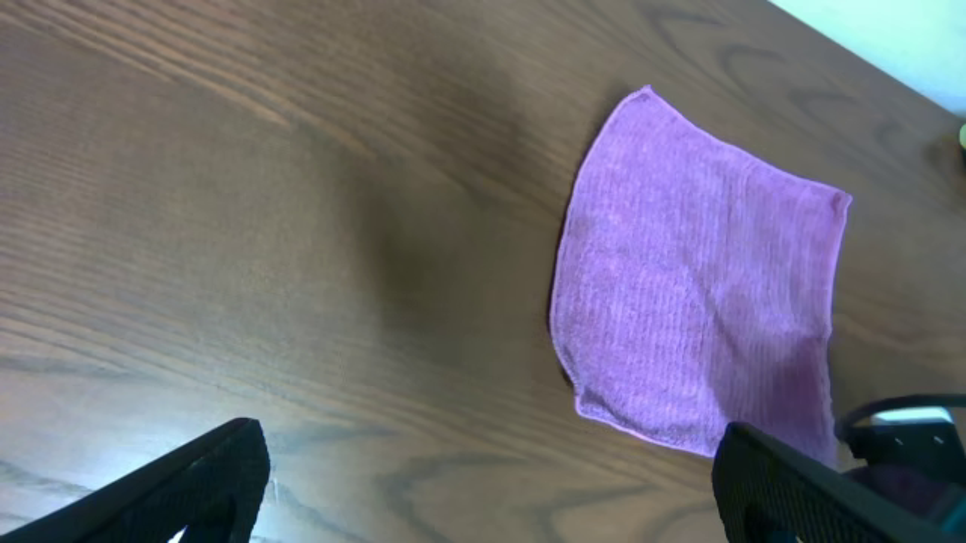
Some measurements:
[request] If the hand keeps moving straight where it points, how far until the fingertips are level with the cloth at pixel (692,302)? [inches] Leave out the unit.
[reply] 12.1
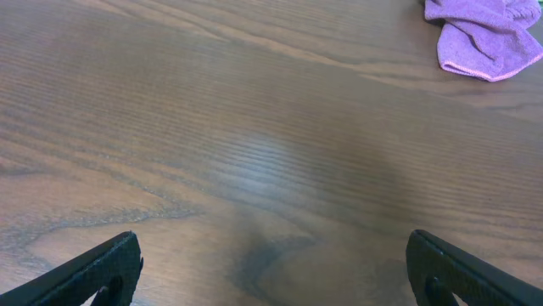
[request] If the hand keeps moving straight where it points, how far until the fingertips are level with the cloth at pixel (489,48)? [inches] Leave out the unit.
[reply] 10.7
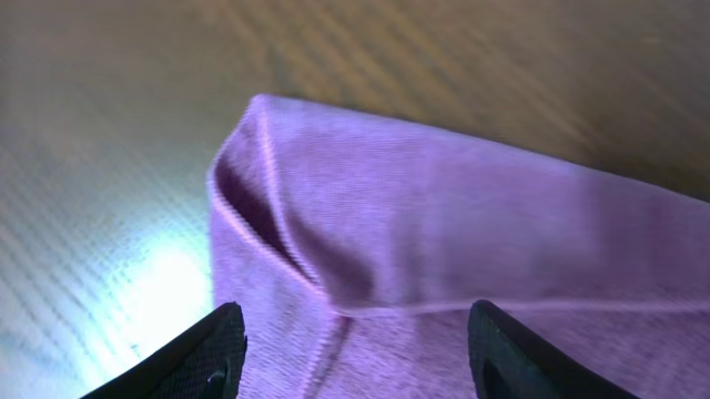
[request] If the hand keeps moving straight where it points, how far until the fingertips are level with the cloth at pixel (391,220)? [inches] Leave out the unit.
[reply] 3.5
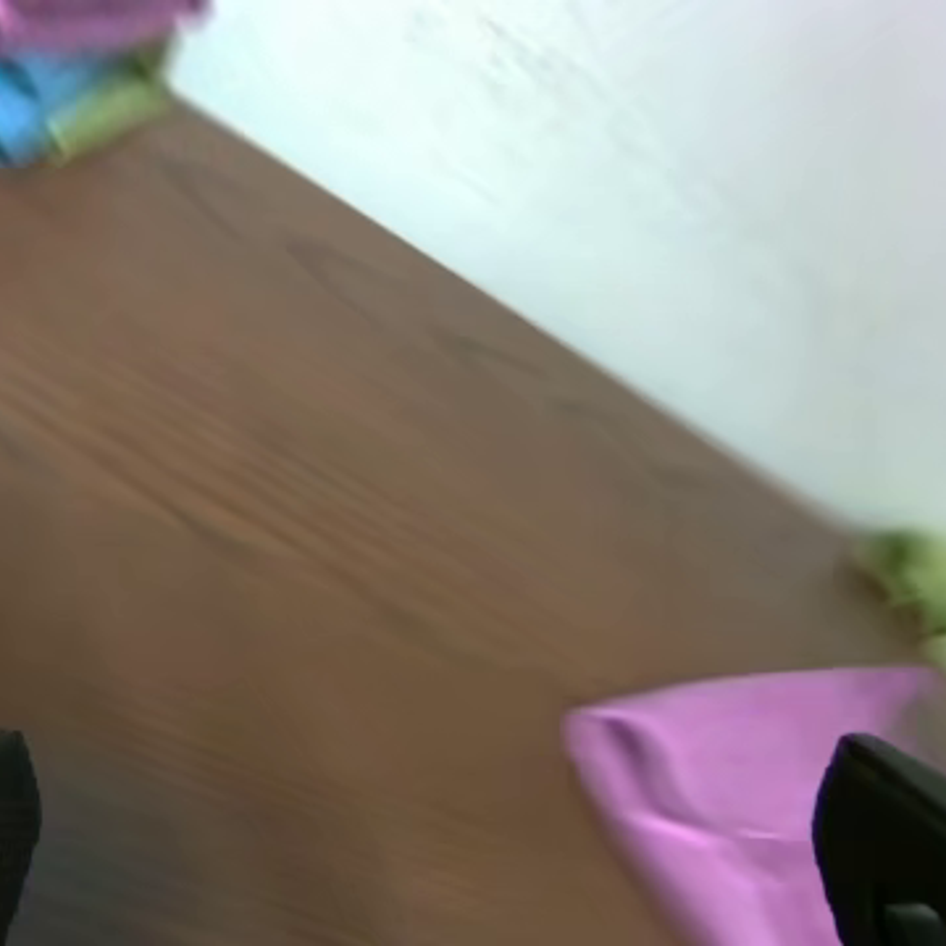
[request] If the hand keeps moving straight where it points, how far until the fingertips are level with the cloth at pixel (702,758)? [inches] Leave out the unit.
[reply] 9.5
